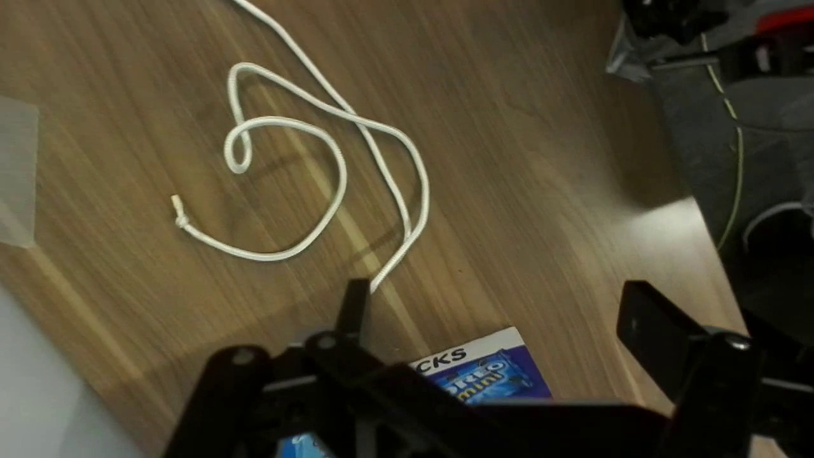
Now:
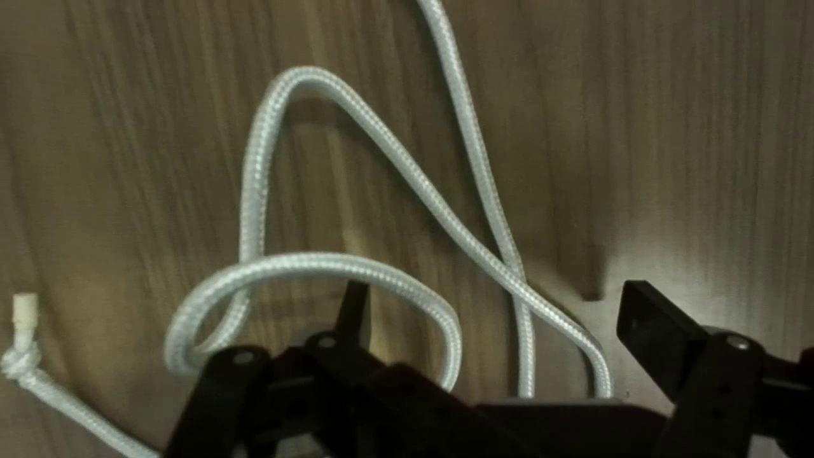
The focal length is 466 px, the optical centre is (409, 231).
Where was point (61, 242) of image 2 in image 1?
[180, 170]
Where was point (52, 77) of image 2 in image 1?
[157, 105]
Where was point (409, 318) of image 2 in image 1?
[322, 150]
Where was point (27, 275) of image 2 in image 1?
[172, 189]
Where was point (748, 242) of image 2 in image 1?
[440, 65]
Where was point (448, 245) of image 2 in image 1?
[323, 113]
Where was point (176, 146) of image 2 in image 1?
[208, 114]
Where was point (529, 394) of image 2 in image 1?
[385, 165]
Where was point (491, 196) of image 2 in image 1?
[329, 86]
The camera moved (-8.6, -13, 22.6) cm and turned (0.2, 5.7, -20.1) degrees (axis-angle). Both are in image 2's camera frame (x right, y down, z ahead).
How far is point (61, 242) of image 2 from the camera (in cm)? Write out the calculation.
In image 1: (180, 170)
Lens distortion: small
Without the rotation = (180, 170) rotated by (-0.2, -5.7, 20.1) degrees = (158, 81)
Disparity in y = 81 − 242 = -161 px
Pixels from centre = 81 − 231 = -150 px
Depth = (focal length × move down − pixels from centre × move ahead) ÷ disparity = (466 × (-13) − (-150) × 22.6) ÷ (-161) = (-6058 − (-3390)) ÷ (-161) = -2668 ÷ (-161) = 16.6 cm
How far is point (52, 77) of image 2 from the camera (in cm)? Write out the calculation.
In image 1: (157, 105)
Lens distortion: small
Without the rotation = (157, 105) rotated by (-0.2, -5.7, 20.1) degrees = (158, 8)
Disparity in x = 158 − 52 = 106 px
Pixels from centre = 158 − 409 = -251 px
Depth = (focal length × move right − pixels from centre × move ahead) ÷ disparity = (466 × (-8.6) − (-251) × 22.6) ÷ 106 = (-4007.6 − (-5672.6)) ÷ 106 = 1665 ÷ 106 = 15.7 cm
